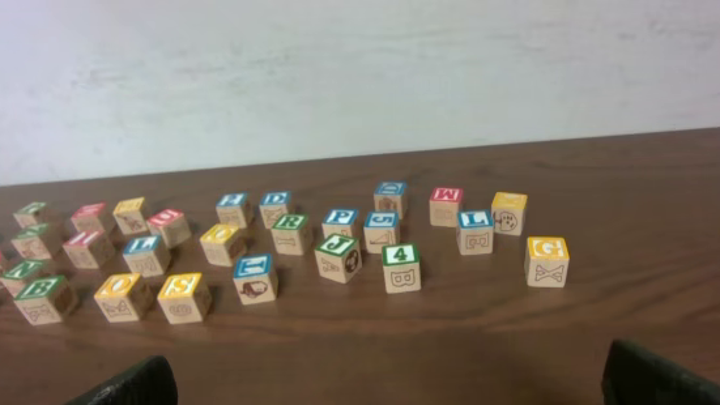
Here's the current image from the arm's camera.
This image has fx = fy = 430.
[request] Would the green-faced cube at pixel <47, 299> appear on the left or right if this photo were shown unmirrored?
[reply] left
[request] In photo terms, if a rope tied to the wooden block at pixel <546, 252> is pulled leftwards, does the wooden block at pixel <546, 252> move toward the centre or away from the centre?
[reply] toward the centre
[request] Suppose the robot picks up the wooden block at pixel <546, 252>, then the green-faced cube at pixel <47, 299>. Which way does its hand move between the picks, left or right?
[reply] left
